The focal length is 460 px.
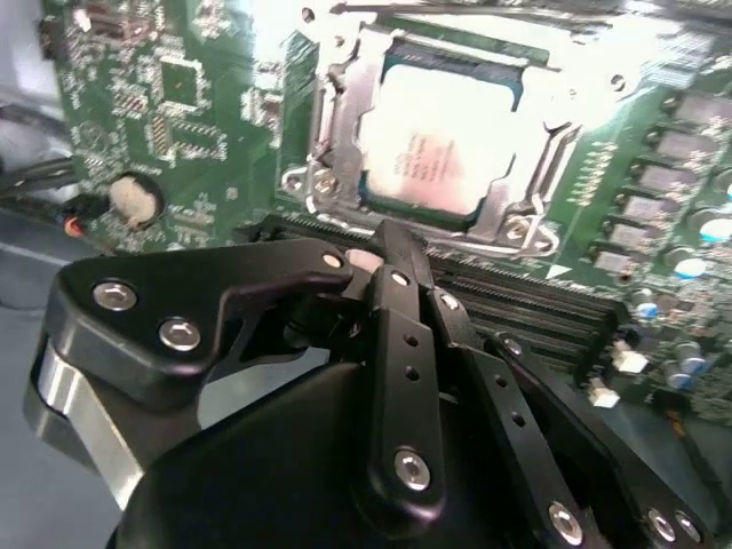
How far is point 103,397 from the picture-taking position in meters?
0.068

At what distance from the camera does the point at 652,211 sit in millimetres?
144

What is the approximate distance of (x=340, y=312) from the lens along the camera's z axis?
0.114m

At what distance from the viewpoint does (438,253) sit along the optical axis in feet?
0.577

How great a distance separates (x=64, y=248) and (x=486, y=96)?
0.677 feet

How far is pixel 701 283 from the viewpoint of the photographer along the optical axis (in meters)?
0.160

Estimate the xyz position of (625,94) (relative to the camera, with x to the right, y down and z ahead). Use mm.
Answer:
(78, -53, 133)

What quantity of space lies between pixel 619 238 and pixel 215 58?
0.150 metres

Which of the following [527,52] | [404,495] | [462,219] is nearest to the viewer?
[404,495]

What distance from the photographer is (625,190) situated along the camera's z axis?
0.484 feet

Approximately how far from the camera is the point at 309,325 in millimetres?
111

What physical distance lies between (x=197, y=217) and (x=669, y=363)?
20.2 cm

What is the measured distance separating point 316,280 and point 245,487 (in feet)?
0.174

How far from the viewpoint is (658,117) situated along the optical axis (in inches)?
5.32

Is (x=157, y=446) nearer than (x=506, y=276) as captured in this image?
Yes

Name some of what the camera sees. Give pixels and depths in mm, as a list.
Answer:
- cpu (440, 143): 146 mm
- green motherboard (173, 102): 166 mm
- metal-framed socket (333, 136): 154 mm

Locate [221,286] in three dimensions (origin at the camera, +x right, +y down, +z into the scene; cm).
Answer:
(-2.7, 0.3, 8.7)

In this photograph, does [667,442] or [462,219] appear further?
[667,442]
